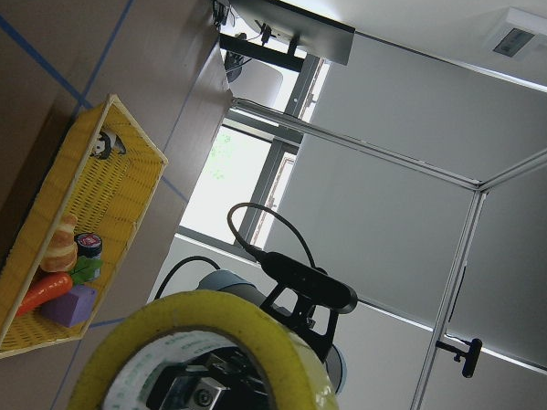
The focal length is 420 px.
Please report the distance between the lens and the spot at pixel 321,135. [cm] 144.1
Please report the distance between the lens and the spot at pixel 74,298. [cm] 73.3
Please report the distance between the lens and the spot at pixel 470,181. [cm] 141.7
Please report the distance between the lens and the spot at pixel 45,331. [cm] 71.2
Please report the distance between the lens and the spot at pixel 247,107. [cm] 146.1
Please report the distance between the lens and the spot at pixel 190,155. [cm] 128.4
